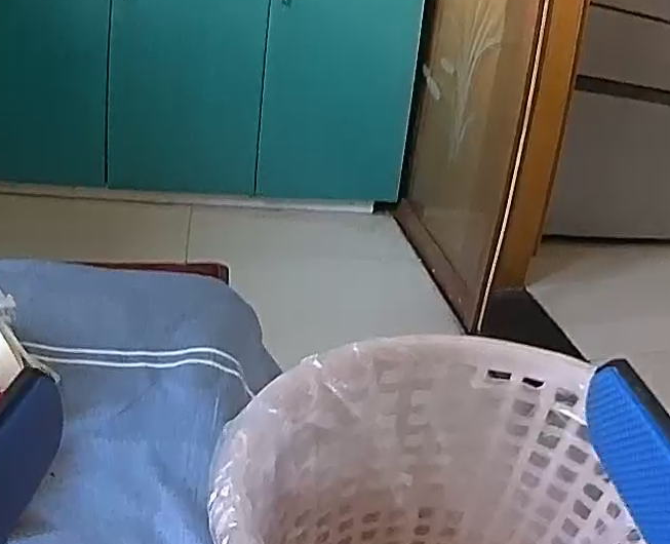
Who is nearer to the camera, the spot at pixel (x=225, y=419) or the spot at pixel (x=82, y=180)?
The spot at pixel (x=225, y=419).
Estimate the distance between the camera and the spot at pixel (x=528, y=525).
About 0.43 m.
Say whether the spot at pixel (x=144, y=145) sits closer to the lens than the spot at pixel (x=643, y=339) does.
No.
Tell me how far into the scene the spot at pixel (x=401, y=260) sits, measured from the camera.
About 1.66 m.
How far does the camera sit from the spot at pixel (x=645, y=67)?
About 1.62 m.
